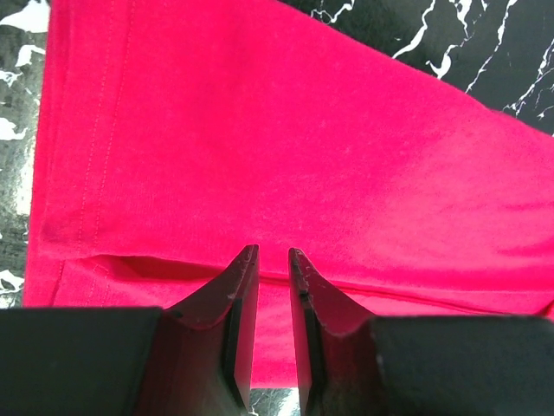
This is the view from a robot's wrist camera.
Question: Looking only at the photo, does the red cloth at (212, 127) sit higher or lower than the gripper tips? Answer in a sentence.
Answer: The red cloth at (212, 127) is higher in the photo.

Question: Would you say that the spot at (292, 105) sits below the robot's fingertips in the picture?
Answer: No.

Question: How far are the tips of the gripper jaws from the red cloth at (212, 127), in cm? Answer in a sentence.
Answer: Distance is 6.7 centimetres.

